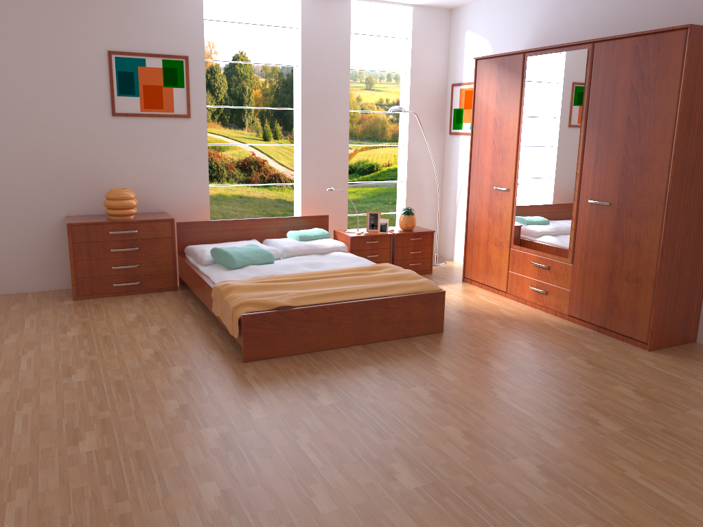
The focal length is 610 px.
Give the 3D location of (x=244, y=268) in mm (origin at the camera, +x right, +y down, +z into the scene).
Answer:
(-813, 39, 4609)

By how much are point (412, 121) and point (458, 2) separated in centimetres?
121

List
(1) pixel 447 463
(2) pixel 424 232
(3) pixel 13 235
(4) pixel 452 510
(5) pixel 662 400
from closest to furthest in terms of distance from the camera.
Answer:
1. (4) pixel 452 510
2. (1) pixel 447 463
3. (5) pixel 662 400
4. (3) pixel 13 235
5. (2) pixel 424 232

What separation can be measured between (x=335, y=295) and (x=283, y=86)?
4584 millimetres

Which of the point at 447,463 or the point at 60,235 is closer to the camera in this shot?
the point at 447,463

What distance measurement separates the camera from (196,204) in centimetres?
551

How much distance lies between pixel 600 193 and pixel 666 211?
521 millimetres

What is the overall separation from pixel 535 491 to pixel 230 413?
4.74 ft

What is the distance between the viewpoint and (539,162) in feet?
15.3

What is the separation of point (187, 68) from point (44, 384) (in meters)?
3.06

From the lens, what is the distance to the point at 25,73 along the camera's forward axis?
473 cm

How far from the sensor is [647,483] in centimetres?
244

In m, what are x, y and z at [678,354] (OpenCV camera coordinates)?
(2.09, 0.58, 3.88)

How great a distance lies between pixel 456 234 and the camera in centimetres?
648

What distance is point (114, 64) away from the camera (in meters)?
4.98

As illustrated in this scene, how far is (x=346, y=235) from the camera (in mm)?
5549

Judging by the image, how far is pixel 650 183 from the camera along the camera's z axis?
3820 mm

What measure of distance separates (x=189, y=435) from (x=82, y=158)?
3.17m

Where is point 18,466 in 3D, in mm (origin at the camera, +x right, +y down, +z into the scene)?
(-1354, 827, 2474)

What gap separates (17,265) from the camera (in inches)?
196

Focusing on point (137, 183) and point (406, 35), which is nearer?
point (137, 183)

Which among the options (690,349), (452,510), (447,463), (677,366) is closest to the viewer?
(452,510)

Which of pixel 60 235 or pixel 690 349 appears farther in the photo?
pixel 60 235
